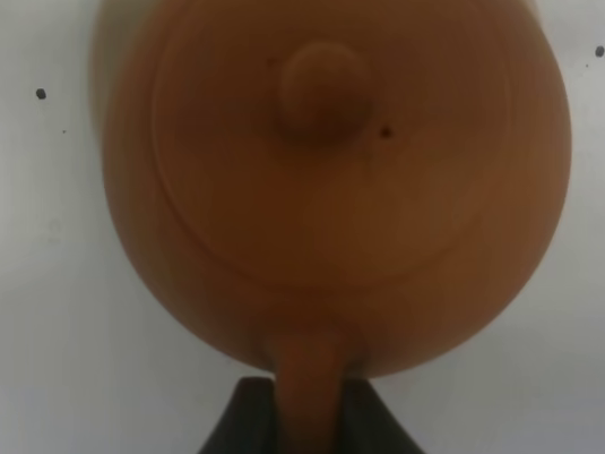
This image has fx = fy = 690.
From where the picture was taken, the spot at pixel (579,180) is about fifteen centimetres away.
From where the picture was taken, the spot at pixel (1,25) is about sixteen centimetres away.
Between the spot at pixel (417,425) and the spot at pixel (207,65), the one that comes first in depth is the spot at pixel (207,65).
The range from the camera to the spot at pixel (598,189) is fifteen centimetres.
